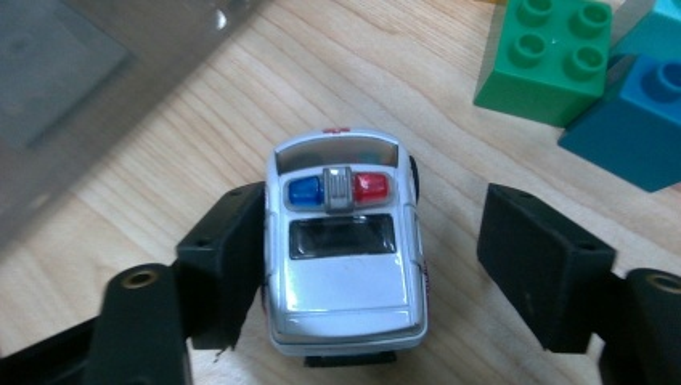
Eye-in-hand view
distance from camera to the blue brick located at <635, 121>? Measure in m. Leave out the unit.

0.092

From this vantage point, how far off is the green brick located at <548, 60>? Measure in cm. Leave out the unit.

10.4

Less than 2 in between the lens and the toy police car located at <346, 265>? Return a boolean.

False

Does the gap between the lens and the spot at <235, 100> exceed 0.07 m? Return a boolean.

True

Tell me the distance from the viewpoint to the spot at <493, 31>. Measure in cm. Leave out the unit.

12.2

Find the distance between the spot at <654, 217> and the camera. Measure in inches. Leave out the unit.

4.2

